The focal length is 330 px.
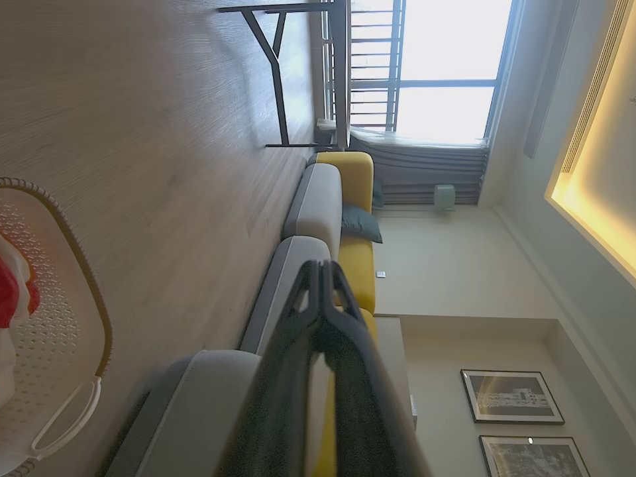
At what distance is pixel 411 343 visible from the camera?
2729mm

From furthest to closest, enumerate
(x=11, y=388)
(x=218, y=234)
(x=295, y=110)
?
(x=295, y=110)
(x=218, y=234)
(x=11, y=388)

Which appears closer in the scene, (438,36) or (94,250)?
(94,250)

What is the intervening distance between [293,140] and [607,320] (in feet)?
8.492

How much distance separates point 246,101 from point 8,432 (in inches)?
54.12

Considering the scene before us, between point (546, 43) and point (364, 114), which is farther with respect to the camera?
point (364, 114)

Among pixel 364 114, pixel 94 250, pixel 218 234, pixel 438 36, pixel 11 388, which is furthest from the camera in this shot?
pixel 364 114

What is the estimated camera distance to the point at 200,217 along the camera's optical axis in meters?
1.064

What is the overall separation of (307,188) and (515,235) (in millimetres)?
2390

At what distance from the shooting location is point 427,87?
3536mm

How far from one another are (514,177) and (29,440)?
418.2cm

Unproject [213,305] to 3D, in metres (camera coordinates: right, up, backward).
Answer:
(-0.375, -0.239, -1.172)

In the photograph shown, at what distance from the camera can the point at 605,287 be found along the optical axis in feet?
6.962

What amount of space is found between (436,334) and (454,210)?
72.08 inches

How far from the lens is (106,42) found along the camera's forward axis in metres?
0.651

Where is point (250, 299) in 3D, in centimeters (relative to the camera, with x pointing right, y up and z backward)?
(-32.4, -28.8, -156.0)

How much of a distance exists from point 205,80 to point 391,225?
2.910m

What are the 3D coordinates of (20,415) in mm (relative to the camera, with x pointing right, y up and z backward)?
(-369, -220, -396)

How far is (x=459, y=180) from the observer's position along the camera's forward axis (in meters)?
3.783

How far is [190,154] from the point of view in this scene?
0.997 meters

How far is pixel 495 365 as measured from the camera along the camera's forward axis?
8.200ft

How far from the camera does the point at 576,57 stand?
97.36 inches

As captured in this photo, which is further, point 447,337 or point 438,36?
point 438,36
